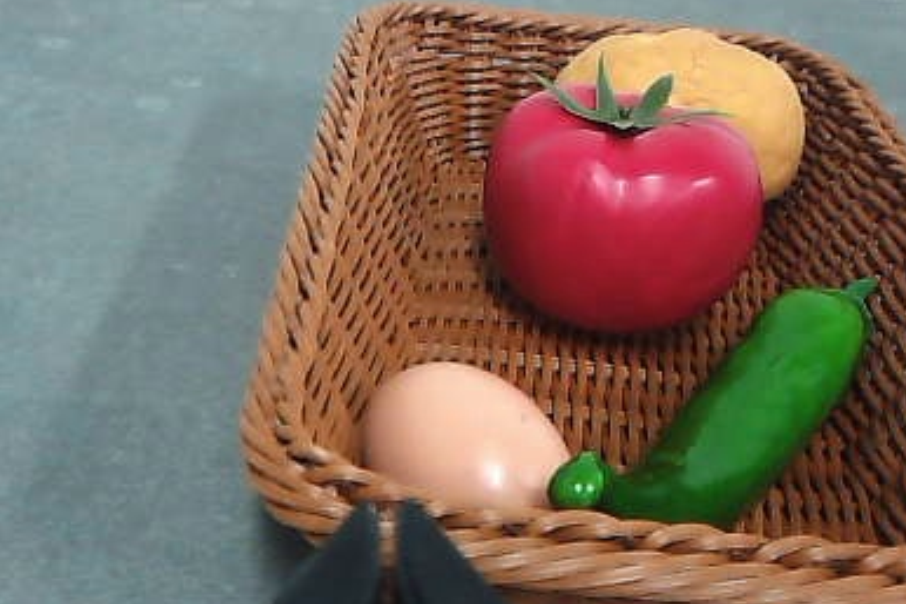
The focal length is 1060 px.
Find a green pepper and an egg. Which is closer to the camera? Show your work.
Green pepper: at (747, 405), depth ≈ 27.5 cm
Egg: at (461, 438), depth ≈ 24.1 cm
Depths: 24.1 < 27.5
Closer to the camera: egg
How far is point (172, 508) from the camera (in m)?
0.277
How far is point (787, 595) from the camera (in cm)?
19.5
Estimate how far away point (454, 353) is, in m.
0.329
